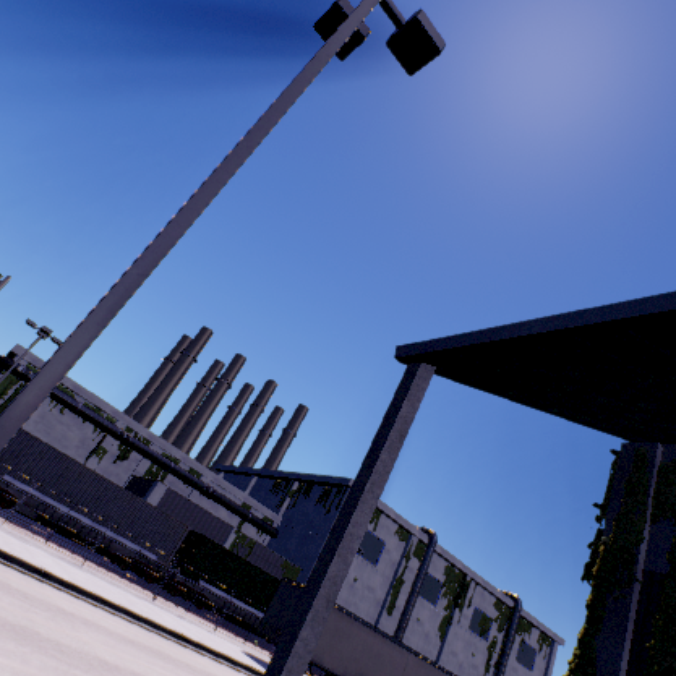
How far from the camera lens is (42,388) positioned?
4330mm

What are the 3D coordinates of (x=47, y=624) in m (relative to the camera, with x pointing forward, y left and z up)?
(10.95, 6.12, -6.07)

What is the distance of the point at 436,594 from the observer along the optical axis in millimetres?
56468

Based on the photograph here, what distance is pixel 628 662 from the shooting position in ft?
26.6

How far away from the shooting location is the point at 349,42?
8482mm

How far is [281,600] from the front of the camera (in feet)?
85.1

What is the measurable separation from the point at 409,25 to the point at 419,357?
508 cm

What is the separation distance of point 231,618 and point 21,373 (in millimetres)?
26341

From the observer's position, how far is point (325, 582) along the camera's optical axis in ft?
17.4

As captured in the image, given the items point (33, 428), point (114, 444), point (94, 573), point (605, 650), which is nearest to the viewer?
point (605, 650)

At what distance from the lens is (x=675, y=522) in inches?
350

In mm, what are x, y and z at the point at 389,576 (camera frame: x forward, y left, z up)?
(52841, -5332, -24591)

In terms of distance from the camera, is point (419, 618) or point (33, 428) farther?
point (419, 618)

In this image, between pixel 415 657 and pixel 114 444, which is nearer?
pixel 415 657

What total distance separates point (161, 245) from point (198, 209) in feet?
1.92

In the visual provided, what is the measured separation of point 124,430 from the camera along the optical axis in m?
47.9

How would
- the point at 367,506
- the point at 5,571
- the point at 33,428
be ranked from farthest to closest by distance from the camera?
the point at 33,428 → the point at 5,571 → the point at 367,506

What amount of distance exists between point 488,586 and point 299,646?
63.4m

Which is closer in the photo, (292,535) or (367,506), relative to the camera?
(367,506)

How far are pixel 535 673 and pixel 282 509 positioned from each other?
3929cm

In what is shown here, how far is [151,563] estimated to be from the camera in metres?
32.1

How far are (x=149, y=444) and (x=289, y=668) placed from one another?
161 ft

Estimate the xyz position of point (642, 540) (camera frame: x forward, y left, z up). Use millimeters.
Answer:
(8832, -5273, -3523)
